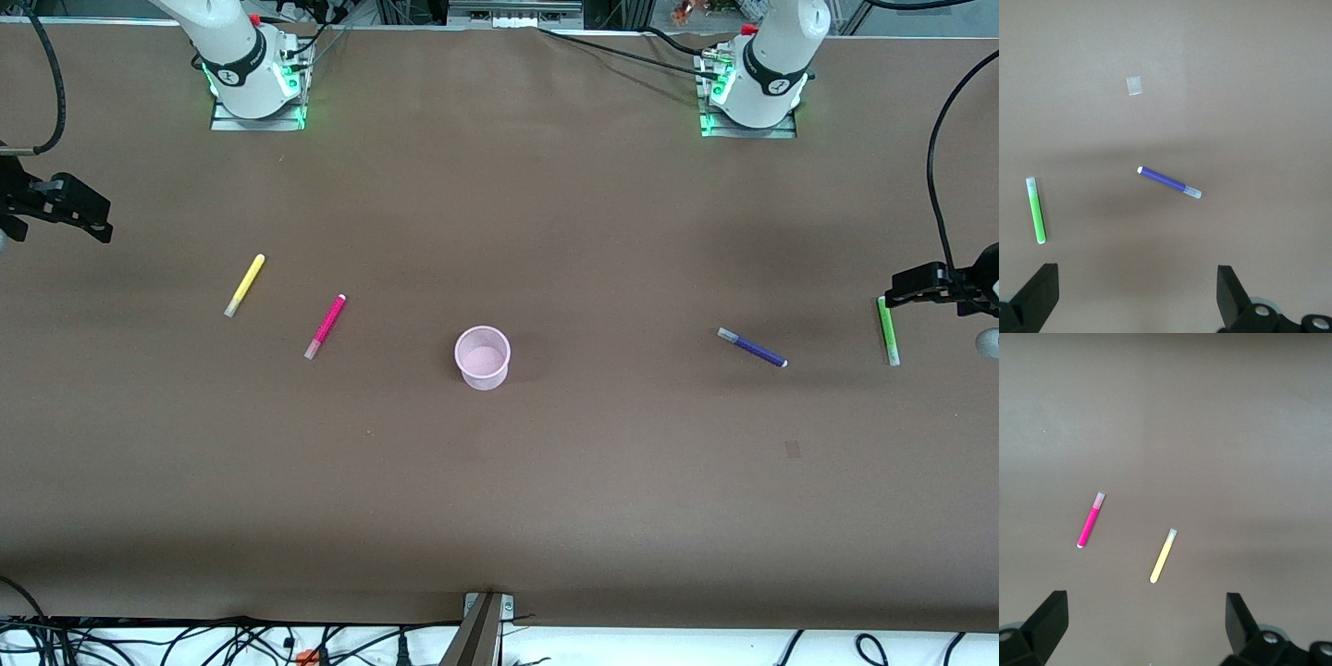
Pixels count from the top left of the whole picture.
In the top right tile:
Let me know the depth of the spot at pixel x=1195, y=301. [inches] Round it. 23 in.
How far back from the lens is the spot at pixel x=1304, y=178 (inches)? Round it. 22 in.
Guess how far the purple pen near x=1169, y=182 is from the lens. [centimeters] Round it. 51 cm.
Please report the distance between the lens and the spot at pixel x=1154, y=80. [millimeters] 475 mm.
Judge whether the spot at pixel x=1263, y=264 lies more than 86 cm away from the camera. No.
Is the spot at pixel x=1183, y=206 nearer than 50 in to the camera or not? Yes.
